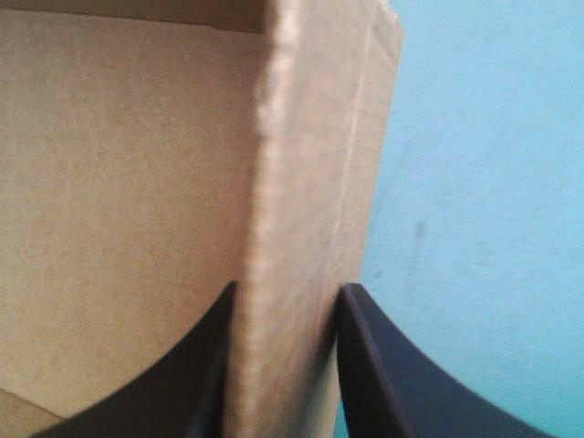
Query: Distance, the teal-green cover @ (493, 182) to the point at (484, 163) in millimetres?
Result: 13mm.
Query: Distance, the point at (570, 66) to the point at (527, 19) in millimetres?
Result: 40mm.
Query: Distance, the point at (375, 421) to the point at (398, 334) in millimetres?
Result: 20mm.
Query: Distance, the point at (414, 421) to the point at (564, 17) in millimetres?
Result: 303mm.
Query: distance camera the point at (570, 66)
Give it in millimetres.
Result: 283mm.
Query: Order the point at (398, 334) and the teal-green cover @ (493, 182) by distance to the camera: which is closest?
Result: The point at (398, 334).
